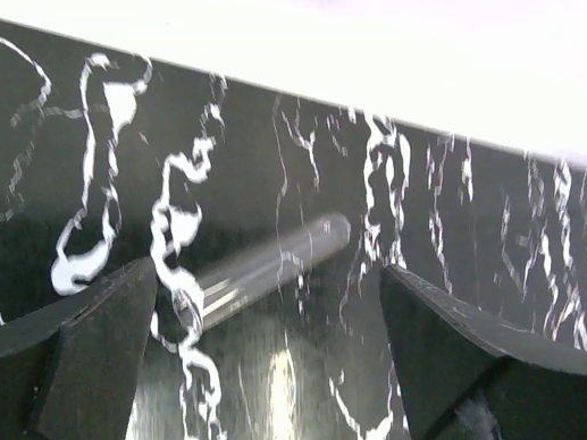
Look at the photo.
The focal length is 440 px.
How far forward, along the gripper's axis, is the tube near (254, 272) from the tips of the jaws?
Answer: 1.6 inches.
